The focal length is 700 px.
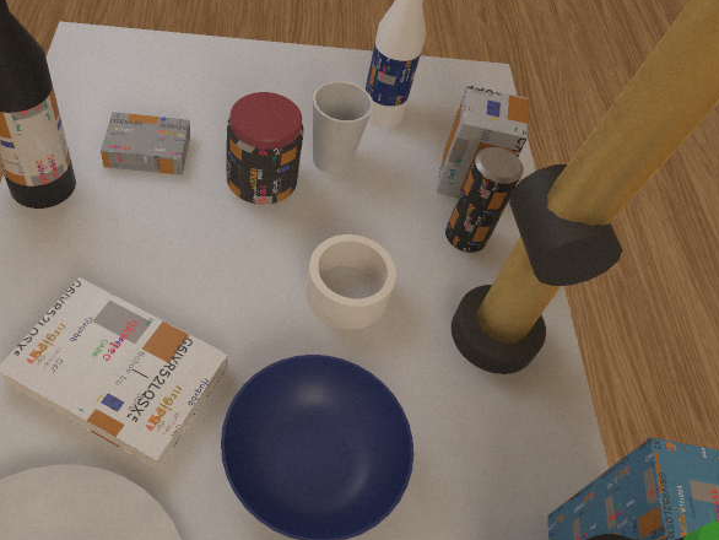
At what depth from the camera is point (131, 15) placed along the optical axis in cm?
240.5

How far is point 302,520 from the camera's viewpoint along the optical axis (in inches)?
24.76

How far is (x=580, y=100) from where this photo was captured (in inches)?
98.80

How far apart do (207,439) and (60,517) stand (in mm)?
145

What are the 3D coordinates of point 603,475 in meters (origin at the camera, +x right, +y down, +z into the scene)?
(0.198, 0.168, 0.590)

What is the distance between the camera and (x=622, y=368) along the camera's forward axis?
1886mm

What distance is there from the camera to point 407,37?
846 mm

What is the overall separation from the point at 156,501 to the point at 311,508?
0.459ft

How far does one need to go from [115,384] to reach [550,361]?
46.2cm

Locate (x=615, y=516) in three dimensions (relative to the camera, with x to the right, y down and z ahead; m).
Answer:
(0.196, 0.189, 0.558)

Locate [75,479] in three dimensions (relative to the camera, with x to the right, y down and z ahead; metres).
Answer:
(-0.254, 0.188, 0.615)

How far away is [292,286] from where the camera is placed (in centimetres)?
79.0

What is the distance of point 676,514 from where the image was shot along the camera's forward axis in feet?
1.626

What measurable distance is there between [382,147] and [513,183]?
9.30 inches

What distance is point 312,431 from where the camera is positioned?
27.23 inches

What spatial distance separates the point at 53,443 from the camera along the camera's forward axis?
0.645m

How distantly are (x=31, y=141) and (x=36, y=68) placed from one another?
0.283 feet
